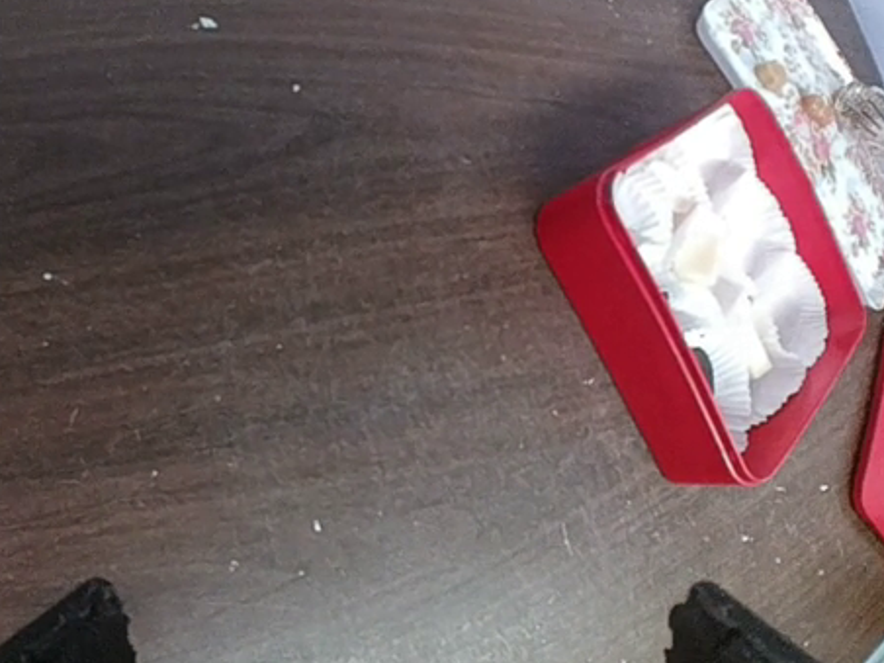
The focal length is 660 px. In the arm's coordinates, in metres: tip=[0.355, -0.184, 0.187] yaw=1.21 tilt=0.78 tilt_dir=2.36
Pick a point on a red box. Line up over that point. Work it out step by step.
Red box: at (583, 239)
Going straight down, the gripper lands at: (233, 525)
Gap right in the picture ≈ 0.152 m
Gap up in the picture ≈ 0.132 m
Picture right, in the arm's axes = (cos(yaw), sin(yaw)) = (cos(1.21), sin(1.21)) = (0.353, 0.936)
Picture up, in the arm's axes = (-sin(yaw), cos(yaw)) = (-0.936, 0.353)
Move = gap right × picture right + gap up × picture up = 0.152 × (0.353, 0.936) + 0.132 × (-0.936, 0.353) = (-0.070, 0.189) m
New position = tip + move = (0.355, -0.184) + (-0.070, 0.189) = (0.285, 0.005) m
Length of the move = √((-0.070)² + 0.189²) = 0.202 m
Lined up to begin with (within 0.02 m)? 0.202 ≥ 0.02, so no
